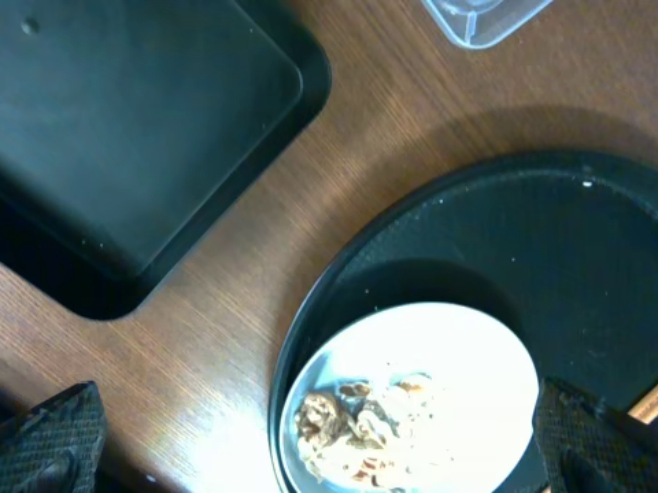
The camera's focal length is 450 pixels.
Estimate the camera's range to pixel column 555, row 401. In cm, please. 8.8 cm
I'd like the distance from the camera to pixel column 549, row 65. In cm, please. 27.7 cm
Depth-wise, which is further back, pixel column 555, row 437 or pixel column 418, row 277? pixel column 418, row 277
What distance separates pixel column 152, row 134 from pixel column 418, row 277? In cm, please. 18.7 cm
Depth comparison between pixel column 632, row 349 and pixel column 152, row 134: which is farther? pixel column 632, row 349
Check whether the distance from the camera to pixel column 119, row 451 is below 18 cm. no
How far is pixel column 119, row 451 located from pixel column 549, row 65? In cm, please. 38.0 cm
